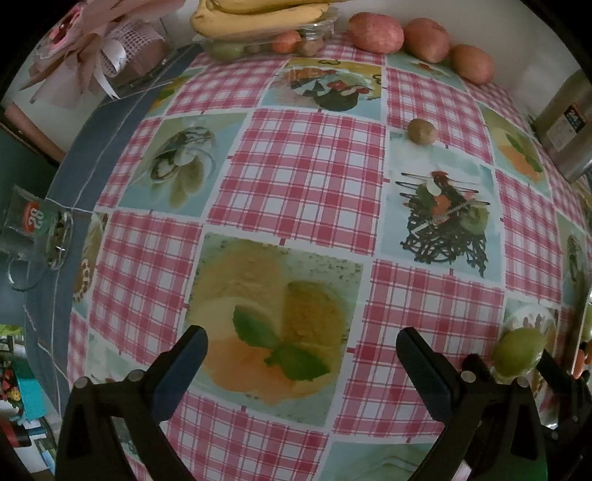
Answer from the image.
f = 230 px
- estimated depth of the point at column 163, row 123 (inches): 7.7
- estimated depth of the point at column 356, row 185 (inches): 6.3
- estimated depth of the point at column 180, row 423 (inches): 5.1
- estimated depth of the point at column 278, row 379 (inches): 5.3
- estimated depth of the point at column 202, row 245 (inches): 6.2
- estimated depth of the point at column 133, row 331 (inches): 5.8
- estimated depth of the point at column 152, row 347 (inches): 5.7
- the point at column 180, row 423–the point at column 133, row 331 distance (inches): 3.4
